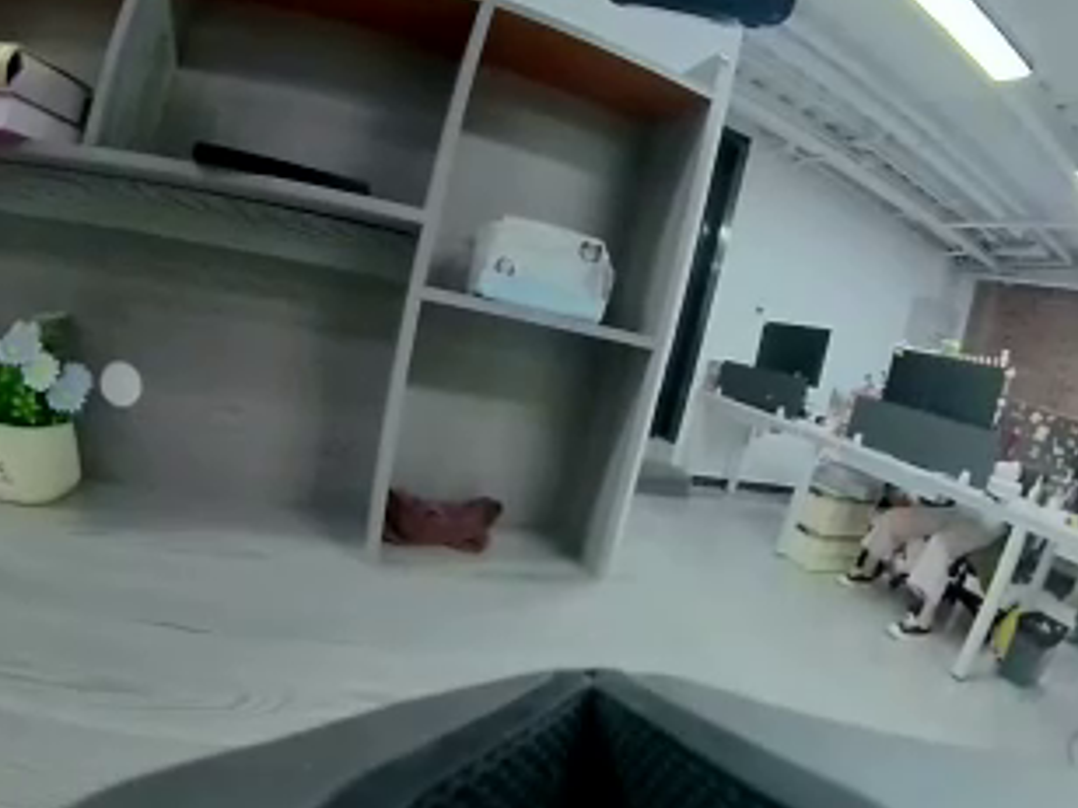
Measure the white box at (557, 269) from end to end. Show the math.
True span ≈ 13.8 cm
Opposite edges: (475, 252), (609, 281)
Span in the image = √((609 − 475)² + (281 − 252)²) = 137 px
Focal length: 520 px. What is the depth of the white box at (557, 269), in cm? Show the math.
Distance = focal length × true span ÷ span in the image = 520 × 13.8 ÷ 137 = 52.4 cm
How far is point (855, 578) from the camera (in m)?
2.591
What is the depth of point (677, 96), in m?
0.502
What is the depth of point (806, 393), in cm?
288.7
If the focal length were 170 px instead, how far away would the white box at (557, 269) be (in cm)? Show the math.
Distance = focal length × true span ÷ span in the image = 170 × 13.8 ÷ 137 = 17.1 cm
